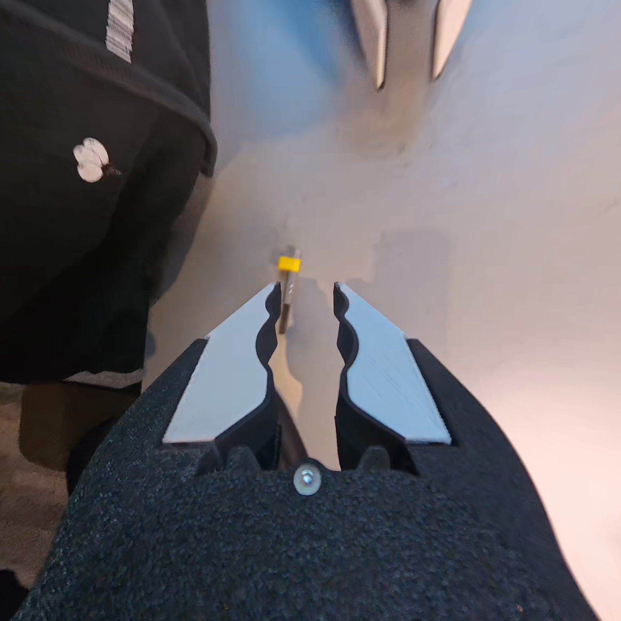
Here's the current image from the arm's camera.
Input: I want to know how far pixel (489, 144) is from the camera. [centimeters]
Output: 17.1 cm
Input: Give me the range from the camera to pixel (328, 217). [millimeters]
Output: 186 mm
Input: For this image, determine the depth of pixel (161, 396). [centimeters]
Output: 7.3 cm
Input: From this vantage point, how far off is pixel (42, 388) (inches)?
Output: 11.7 in
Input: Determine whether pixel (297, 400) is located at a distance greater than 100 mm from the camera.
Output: Yes
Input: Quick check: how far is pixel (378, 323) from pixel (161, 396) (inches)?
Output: 3.0 in
